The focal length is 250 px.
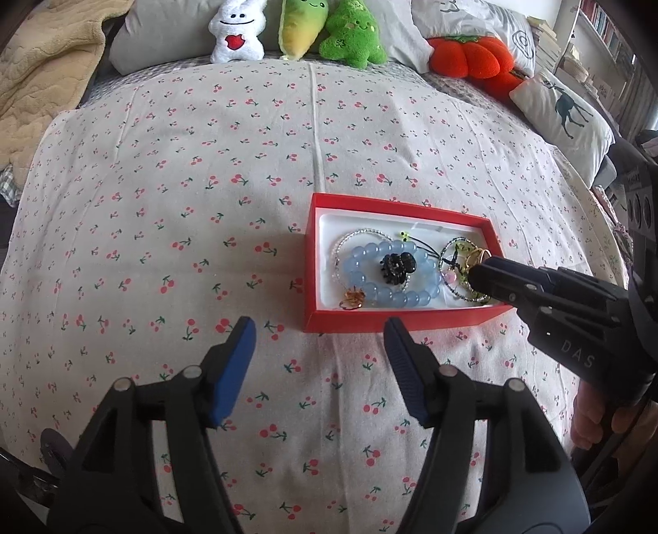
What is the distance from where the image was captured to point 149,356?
0.504 ft

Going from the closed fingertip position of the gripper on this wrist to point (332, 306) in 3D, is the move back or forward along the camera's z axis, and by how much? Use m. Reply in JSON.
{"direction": "forward", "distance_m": 0.034}

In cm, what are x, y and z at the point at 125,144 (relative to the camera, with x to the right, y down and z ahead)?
(-28.2, -16.7, 26.1)

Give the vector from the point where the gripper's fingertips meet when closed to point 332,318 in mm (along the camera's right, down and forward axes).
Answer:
(9, 2, 23)

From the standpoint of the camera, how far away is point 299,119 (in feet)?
0.993

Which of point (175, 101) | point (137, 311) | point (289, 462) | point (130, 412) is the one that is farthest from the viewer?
point (175, 101)

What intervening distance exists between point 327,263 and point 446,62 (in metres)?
0.782

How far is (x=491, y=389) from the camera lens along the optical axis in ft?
0.213

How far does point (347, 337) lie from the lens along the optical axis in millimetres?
193

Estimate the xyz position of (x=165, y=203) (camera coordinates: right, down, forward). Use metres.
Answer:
(-0.158, -0.057, 0.223)

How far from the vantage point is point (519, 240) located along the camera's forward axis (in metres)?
0.271

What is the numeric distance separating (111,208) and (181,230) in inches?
4.47

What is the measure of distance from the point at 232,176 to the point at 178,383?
224 millimetres

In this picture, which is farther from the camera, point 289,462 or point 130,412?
point 289,462

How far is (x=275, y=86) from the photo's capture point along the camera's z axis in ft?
1.006

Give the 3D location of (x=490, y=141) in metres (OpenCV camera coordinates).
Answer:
(0.336, -0.227, 0.368)

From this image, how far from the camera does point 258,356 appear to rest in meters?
0.170

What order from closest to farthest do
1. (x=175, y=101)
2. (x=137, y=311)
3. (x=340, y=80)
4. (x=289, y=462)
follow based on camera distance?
(x=289, y=462) < (x=137, y=311) < (x=175, y=101) < (x=340, y=80)

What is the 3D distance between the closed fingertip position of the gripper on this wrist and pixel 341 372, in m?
0.069

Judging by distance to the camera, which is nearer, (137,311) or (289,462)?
(289,462)

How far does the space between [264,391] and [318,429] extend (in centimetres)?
4.8

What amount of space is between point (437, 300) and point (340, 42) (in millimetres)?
546

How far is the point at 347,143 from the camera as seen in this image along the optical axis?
30.0 cm

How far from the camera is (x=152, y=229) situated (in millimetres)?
210

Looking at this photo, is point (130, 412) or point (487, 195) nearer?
point (130, 412)

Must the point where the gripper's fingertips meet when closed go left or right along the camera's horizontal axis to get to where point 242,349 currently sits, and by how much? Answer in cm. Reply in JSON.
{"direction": "left", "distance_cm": 3.0}

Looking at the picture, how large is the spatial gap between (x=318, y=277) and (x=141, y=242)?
0.178 meters
